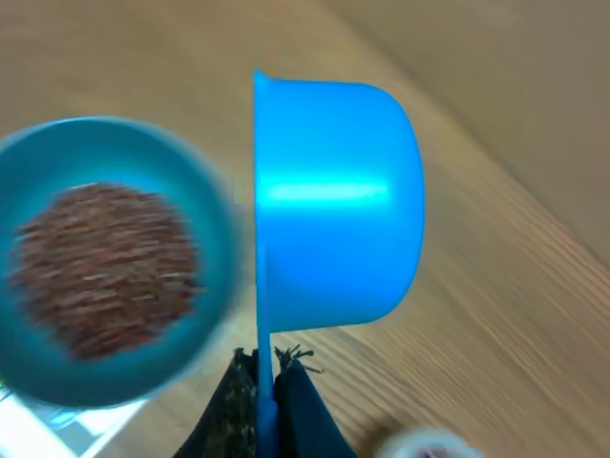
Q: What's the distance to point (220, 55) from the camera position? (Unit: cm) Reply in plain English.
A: Close to 38.7cm.
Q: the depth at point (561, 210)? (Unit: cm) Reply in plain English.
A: Its depth is about 46.9cm.
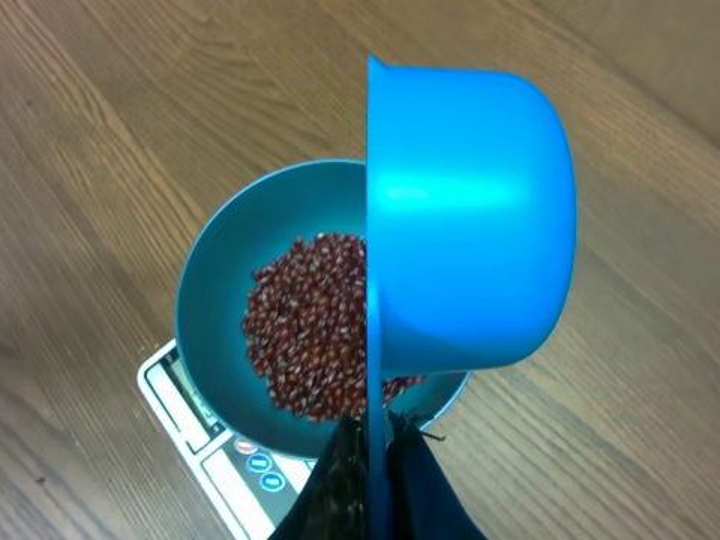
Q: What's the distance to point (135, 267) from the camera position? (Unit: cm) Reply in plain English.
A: Close to 38.5cm.
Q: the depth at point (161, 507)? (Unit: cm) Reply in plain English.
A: Its depth is about 32.7cm.
